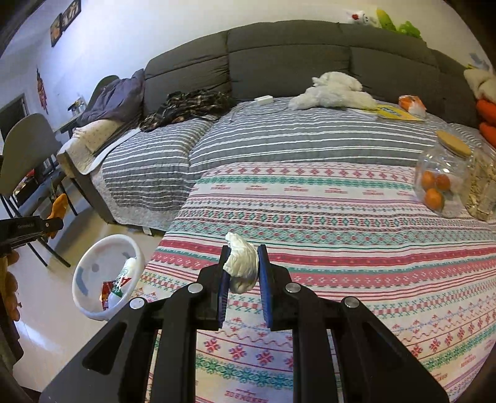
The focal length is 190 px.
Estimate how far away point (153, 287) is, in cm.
22.4
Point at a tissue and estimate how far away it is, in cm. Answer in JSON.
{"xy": [242, 263], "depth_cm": 10.2}
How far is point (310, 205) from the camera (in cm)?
28.8
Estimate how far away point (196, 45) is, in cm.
74.0
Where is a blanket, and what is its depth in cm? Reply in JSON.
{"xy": [341, 248], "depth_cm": 21.9}
